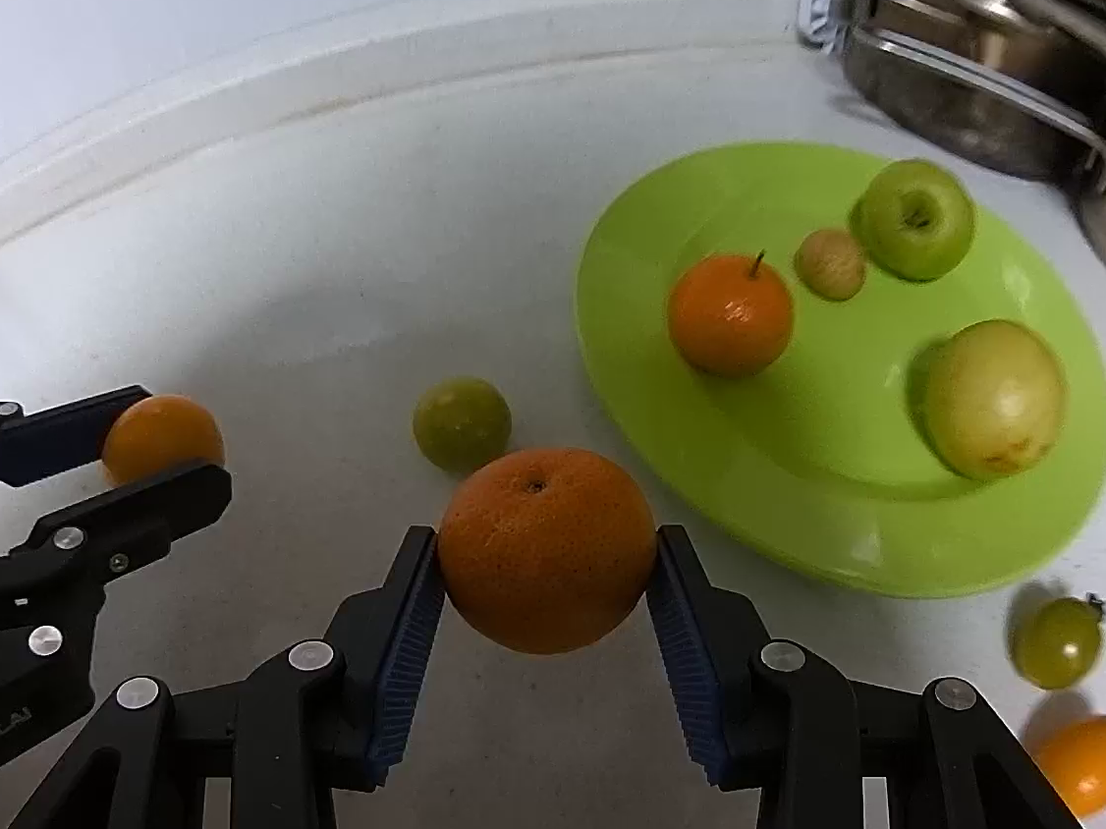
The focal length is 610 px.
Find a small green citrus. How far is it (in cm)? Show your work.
Location: (461, 422)
Edge pixels: (419, 449), (505, 398)
Size in the image = sqrt((505 - 419)**2 + (449 - 398)**2) = 100 px
True size ~ 3.0 cm
Distance from the camera = focal length * true size / size in the image = 610 * 3.0 / 100 = 18.3 cm
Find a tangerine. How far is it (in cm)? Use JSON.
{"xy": [731, 314], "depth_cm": 17.3}
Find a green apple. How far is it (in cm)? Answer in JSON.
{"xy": [912, 219], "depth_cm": 19.6}
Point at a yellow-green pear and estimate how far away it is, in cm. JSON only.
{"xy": [994, 398], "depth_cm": 13.7}
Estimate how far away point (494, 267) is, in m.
0.245
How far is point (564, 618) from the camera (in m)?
0.098
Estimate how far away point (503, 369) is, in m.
0.210
